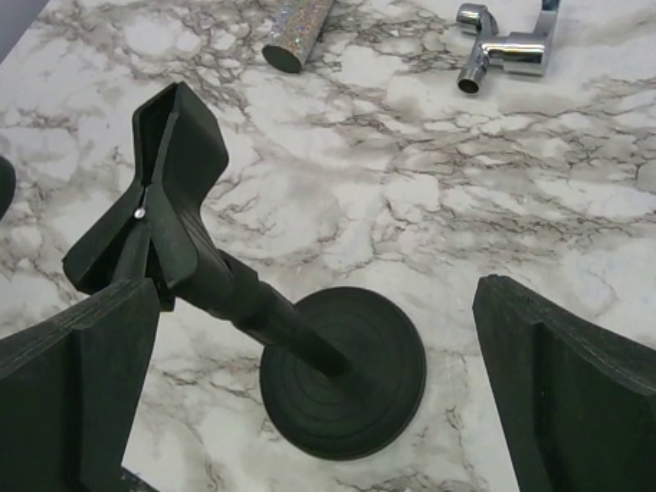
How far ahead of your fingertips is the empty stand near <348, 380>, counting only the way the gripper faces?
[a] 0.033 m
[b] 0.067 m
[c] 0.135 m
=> b
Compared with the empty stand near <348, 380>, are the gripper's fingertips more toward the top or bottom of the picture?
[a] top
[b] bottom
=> a
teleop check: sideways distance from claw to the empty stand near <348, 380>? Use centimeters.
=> Right: 1.4 cm.
